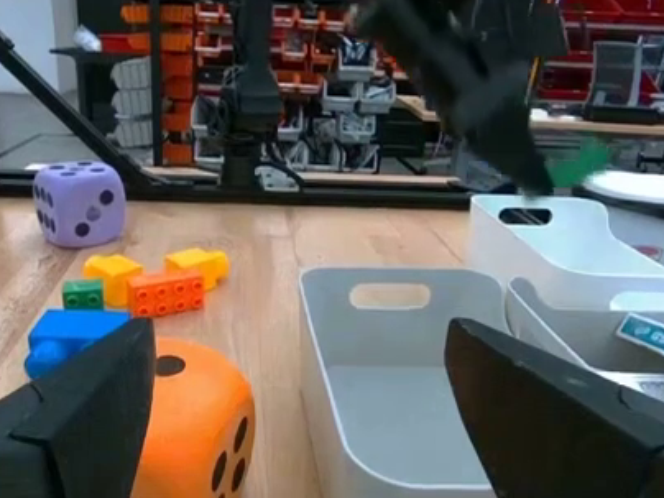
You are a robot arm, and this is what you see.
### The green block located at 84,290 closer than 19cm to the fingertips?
no

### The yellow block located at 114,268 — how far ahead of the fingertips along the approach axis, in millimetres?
I'd say 319mm.

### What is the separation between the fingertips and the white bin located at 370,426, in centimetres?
About 25.1cm straight-line.

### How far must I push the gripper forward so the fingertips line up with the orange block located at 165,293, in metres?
I'd say 0.313m.

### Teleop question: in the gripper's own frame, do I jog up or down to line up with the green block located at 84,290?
The gripper should go down.

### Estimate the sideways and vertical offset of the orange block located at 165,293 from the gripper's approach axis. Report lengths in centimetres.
Go 8.7cm left and 13.7cm down.

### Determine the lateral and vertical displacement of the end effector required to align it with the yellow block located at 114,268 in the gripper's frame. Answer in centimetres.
Shift 13.0cm left and 11.7cm down.

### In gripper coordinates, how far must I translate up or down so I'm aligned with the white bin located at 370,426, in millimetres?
The gripper should go 166mm down.

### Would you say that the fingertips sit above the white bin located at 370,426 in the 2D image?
Yes.

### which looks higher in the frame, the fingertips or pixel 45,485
In the frame, the fingertips appear higher than pixel 45,485.

